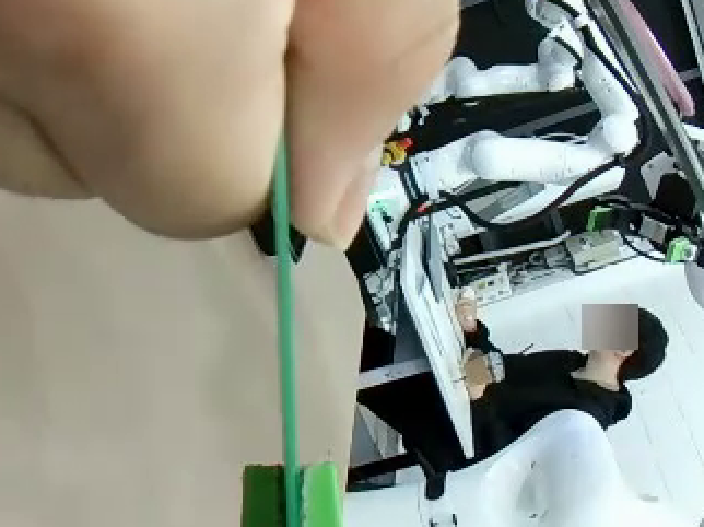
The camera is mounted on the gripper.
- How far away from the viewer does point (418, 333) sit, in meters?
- About 2.063 meters
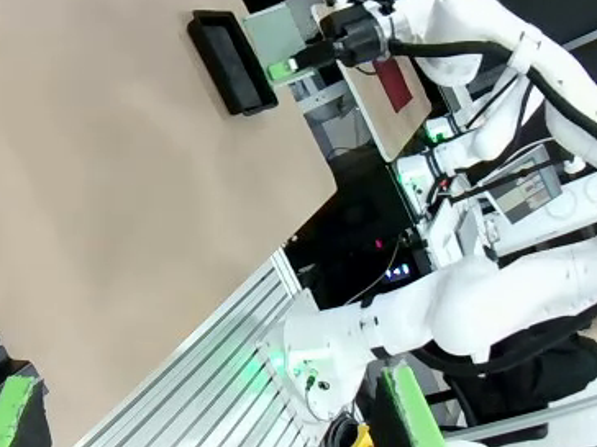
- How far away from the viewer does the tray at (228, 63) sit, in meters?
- About 0.960 meters
